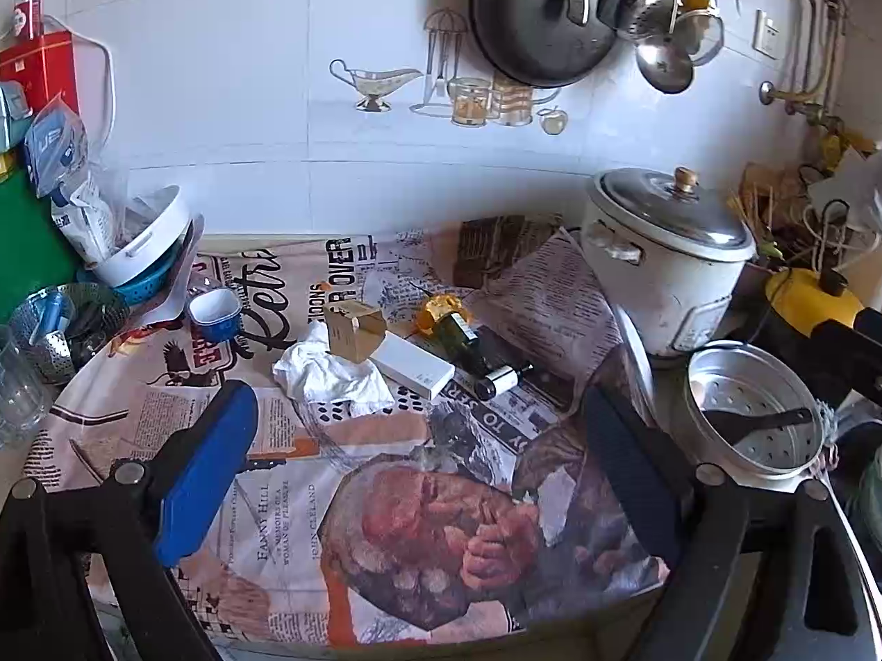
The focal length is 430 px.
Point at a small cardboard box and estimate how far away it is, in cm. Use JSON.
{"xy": [354, 333], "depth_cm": 44.6}
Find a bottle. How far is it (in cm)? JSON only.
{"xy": [460, 340], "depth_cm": 51.7}
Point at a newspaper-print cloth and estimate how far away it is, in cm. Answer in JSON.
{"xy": [294, 544], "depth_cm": 31.1}
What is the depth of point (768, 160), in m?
0.687
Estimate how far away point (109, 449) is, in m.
0.348
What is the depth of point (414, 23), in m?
0.531
